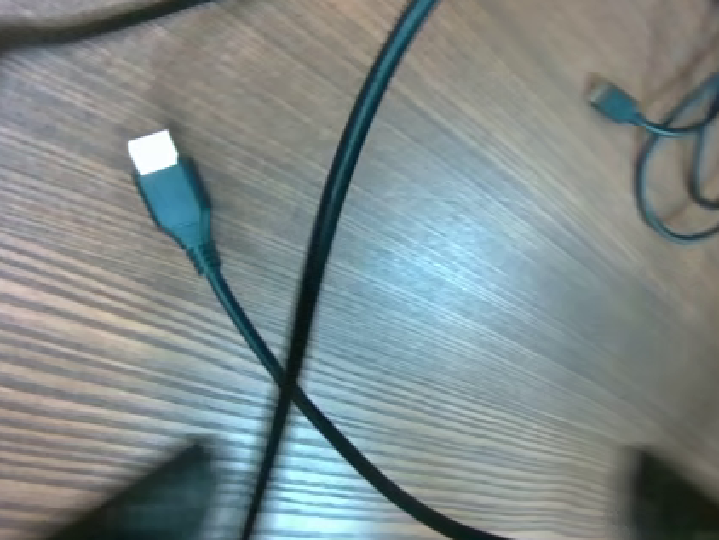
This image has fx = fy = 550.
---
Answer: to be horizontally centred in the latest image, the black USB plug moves right.
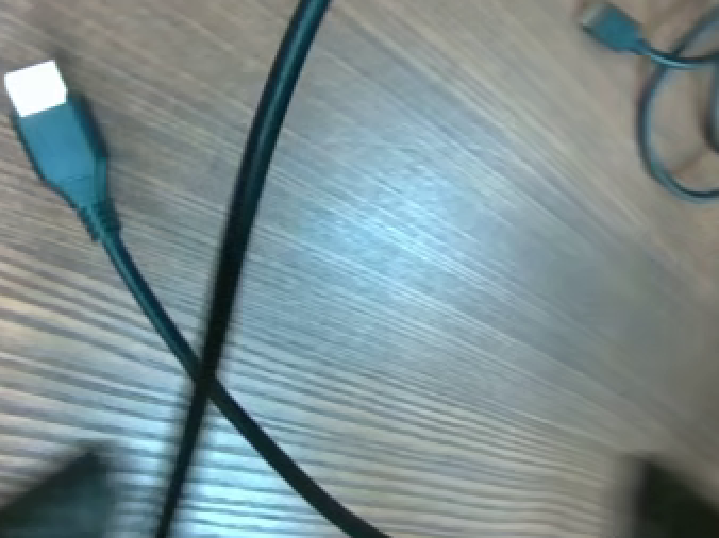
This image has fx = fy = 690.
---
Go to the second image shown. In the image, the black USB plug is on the left.
